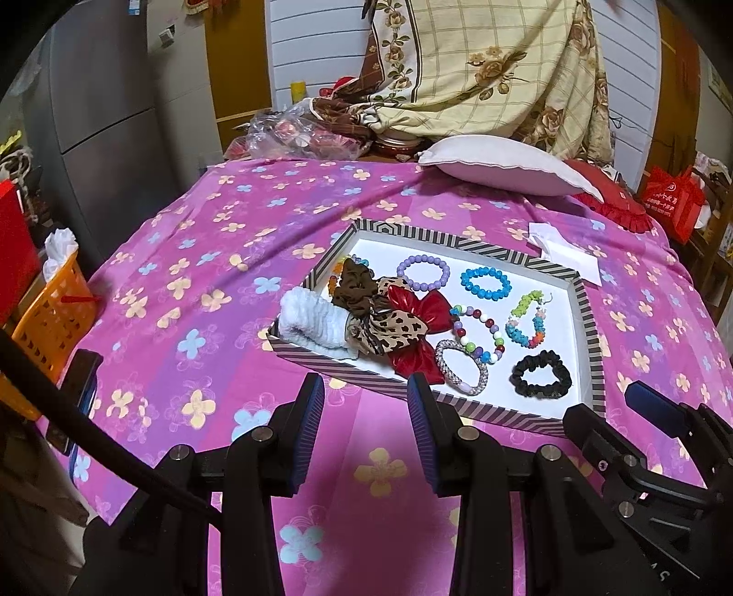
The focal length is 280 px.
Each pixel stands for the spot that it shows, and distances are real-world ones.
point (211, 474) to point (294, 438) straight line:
29 millimetres
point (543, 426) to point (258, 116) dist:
994 millimetres
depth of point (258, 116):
690 millimetres
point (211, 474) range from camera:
62 millimetres
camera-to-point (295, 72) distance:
853 millimetres
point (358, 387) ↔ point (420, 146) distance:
827 millimetres
